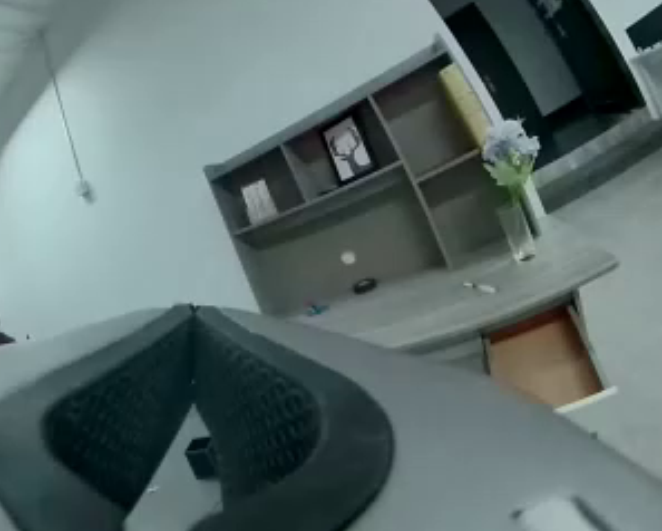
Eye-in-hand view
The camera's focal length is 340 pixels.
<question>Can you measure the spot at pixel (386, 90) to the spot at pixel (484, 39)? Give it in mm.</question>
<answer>3135 mm</answer>
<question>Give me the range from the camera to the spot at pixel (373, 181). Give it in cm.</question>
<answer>112.5 cm</answer>
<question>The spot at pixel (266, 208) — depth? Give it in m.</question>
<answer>1.155 m</answer>
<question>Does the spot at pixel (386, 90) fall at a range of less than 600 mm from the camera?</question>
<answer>nope</answer>
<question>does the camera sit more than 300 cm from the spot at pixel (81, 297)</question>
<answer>nope</answer>
